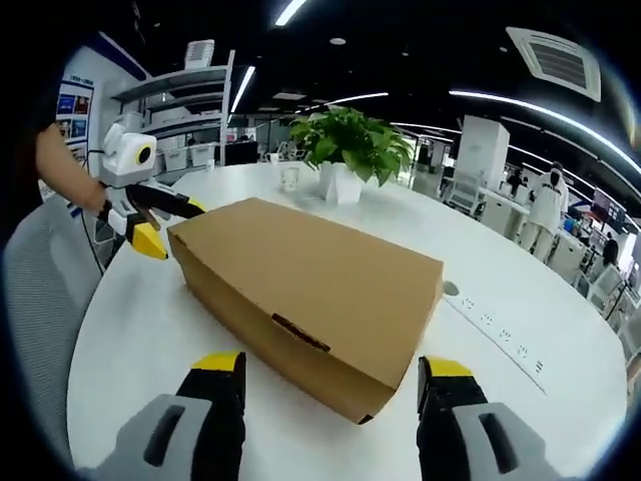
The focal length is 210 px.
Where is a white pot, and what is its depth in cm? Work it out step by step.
Pixel: (342, 185)
Edges: (321, 182), (363, 184)
Size in the image = sqrt((363 - 321)**2 + (184 - 182)**2) = 42 px
Actual size ~ 13.3 cm
Depth = focal length * actual size / size in the image = 210 * 13.3 / 42 = 66.5 cm
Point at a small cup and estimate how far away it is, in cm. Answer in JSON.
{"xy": [287, 174], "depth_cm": 69.4}
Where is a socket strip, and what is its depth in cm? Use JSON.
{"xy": [499, 333], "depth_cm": 22.7}
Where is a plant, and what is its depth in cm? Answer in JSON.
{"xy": [339, 134], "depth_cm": 51.6}
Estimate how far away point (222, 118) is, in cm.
159.5
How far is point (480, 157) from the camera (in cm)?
369.4
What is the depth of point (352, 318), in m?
0.124
